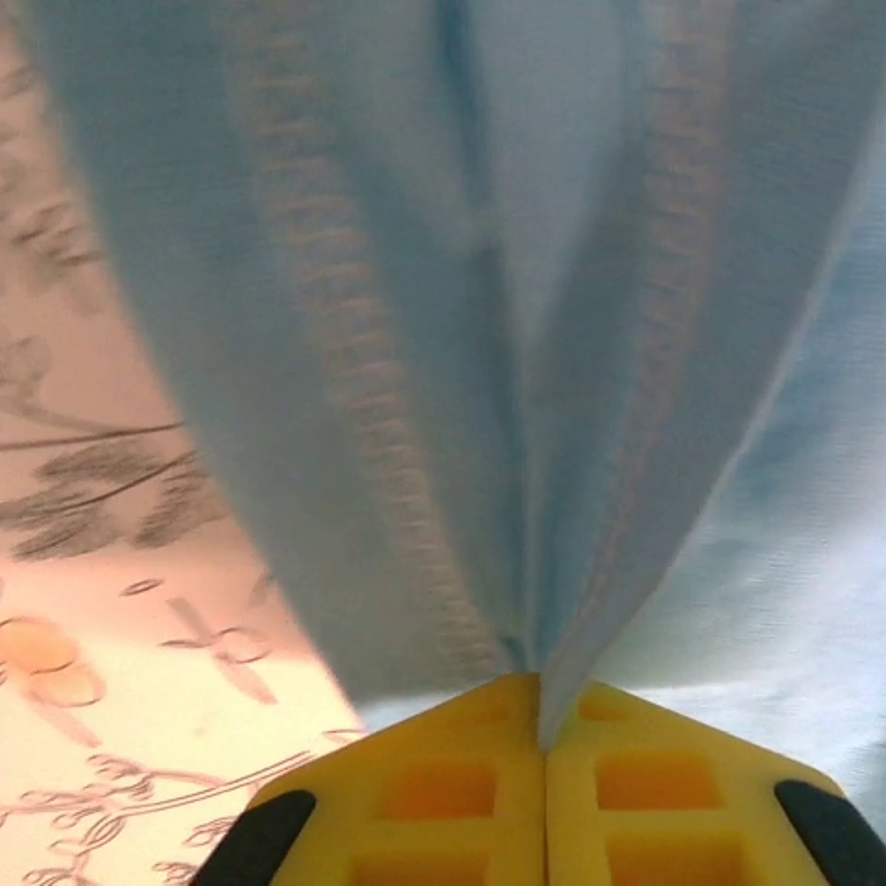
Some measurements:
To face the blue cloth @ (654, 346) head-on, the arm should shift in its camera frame up.
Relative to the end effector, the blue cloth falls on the right.
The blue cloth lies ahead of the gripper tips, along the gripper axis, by 0.6 centimeters.
